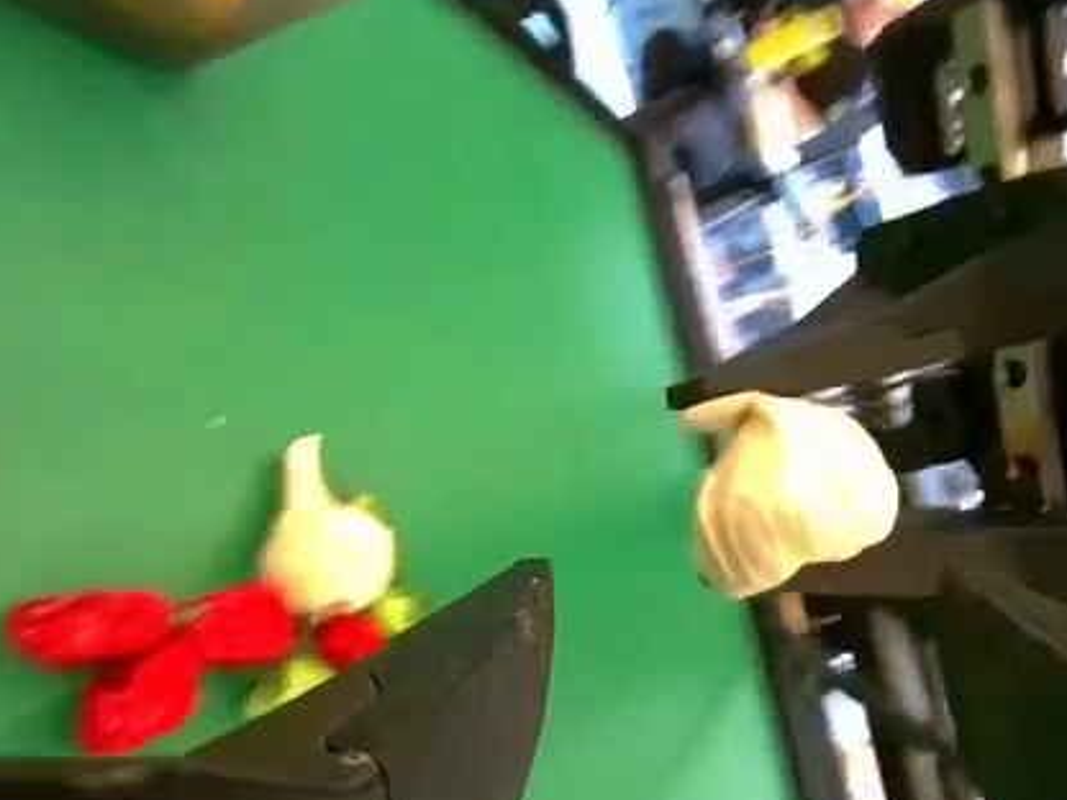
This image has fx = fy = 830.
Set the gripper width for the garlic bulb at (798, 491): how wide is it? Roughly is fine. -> 3 centimeters
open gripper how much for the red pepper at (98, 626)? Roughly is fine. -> 2 centimeters
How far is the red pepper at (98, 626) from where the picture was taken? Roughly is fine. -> 23 centimeters
